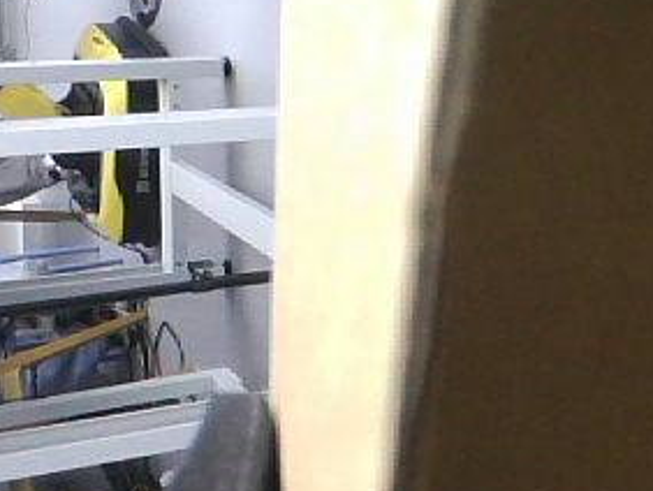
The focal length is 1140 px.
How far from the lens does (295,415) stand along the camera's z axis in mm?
108

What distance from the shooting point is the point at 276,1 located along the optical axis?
2463 mm

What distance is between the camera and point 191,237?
9.448 feet

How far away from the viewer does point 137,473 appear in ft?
11.12

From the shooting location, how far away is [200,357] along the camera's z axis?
3174mm

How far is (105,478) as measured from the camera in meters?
3.47

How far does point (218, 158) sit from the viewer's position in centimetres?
284.5

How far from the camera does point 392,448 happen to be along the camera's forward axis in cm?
8.1

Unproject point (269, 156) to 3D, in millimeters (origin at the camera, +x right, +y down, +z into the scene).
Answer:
(-126, -198, 2524)

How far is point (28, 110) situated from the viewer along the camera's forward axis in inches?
126.27

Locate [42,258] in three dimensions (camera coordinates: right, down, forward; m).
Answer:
(-0.875, 0.039, 3.515)

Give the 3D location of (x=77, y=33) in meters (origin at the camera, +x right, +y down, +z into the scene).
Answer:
(-0.870, -0.741, 3.936)
